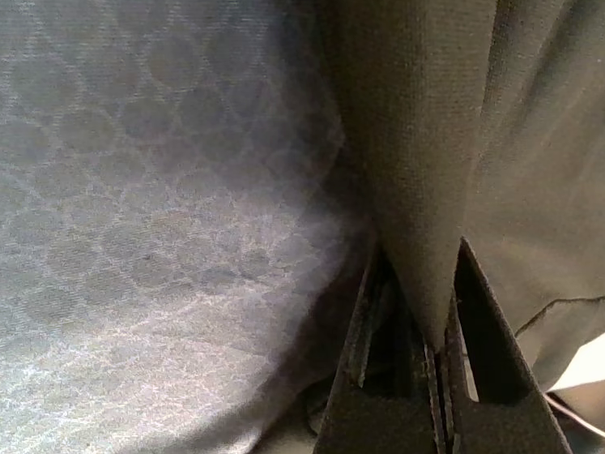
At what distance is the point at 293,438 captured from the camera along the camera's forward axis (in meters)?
0.162

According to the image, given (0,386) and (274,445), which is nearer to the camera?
(0,386)

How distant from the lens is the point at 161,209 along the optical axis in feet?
0.301

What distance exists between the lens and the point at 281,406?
155 mm

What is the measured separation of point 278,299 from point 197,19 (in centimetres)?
6.6

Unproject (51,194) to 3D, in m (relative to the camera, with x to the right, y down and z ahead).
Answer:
(-0.035, -0.004, 0.081)

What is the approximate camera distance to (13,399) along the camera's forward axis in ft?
0.341

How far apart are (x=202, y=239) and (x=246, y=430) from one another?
0.259ft

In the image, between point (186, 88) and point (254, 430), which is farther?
point (254, 430)

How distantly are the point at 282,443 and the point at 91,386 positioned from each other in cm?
7.2

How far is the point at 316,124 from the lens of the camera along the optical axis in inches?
3.78

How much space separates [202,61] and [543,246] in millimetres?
137

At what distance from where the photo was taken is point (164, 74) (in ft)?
0.249

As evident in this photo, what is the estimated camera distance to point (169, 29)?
0.072 metres

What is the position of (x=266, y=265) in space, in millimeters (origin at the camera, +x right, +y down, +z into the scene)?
(-8, 8, 113)

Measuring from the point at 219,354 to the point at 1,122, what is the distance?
0.231 feet

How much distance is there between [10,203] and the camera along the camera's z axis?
0.258 feet

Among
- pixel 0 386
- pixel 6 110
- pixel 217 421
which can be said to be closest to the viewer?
pixel 6 110

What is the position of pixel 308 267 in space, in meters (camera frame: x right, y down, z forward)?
(0.001, 0.009, 0.120)

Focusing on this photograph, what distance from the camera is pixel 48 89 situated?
71 mm

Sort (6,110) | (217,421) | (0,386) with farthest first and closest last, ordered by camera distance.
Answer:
(217,421) > (0,386) > (6,110)

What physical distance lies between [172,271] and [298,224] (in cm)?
2.6

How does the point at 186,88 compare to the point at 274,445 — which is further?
the point at 274,445
